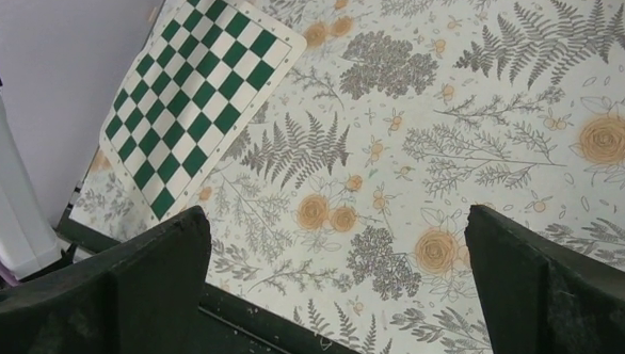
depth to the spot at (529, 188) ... 15.3 inches
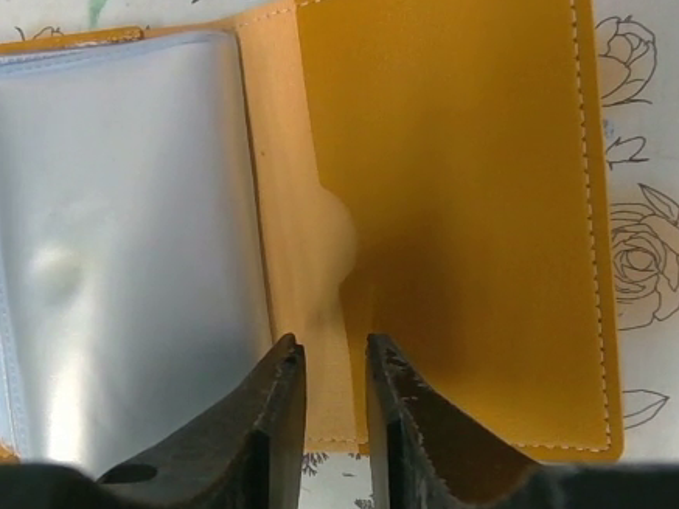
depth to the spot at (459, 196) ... 5.4 inches
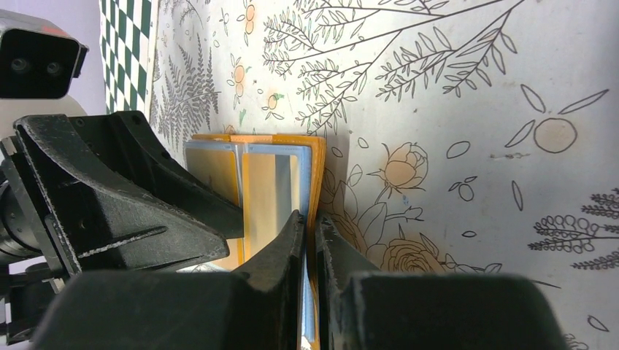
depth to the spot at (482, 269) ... 3.9 inches
